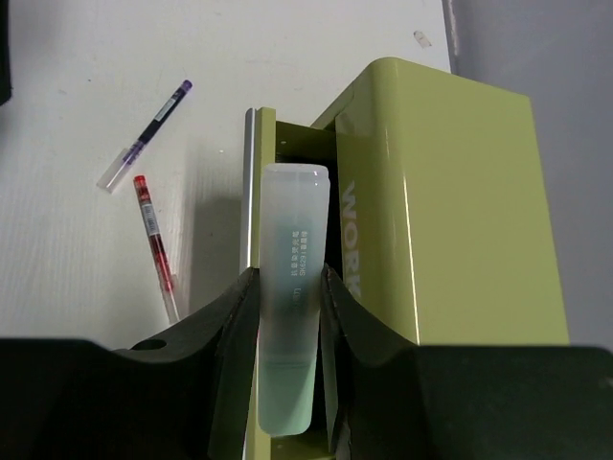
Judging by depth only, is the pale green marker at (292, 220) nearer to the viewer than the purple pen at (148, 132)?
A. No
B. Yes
B

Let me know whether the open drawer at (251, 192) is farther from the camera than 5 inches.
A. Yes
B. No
A

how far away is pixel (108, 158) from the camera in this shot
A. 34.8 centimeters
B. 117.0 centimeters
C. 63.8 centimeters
A

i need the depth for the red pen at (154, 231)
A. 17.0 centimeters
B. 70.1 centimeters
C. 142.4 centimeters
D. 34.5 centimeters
D

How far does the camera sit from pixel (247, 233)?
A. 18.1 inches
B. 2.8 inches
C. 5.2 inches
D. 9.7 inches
D

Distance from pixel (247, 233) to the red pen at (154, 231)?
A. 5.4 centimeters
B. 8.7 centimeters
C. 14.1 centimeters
C

